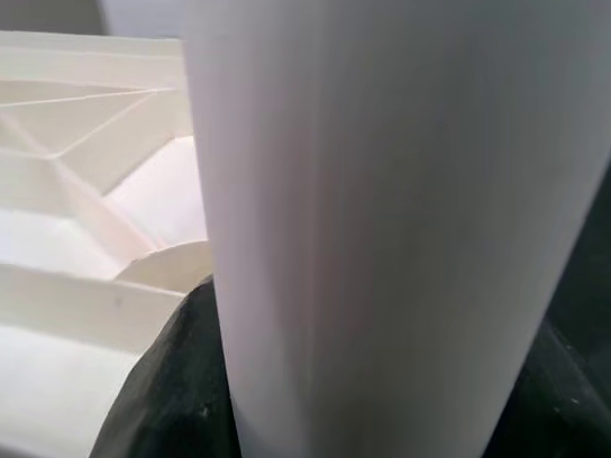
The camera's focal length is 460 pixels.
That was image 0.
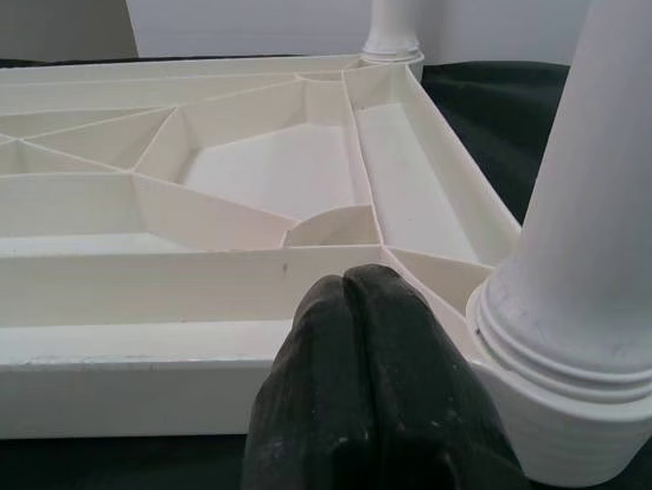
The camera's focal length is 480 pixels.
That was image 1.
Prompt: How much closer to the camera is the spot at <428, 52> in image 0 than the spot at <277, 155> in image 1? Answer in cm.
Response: 24.7 cm

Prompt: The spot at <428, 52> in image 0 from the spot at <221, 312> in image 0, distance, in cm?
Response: about 4.1 cm

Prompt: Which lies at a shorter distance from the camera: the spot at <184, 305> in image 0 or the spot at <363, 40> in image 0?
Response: the spot at <363, 40> in image 0

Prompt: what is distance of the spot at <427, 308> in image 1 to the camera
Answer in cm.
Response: about 8.0 cm

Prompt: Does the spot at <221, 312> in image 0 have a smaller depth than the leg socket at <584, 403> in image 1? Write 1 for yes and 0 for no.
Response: 1

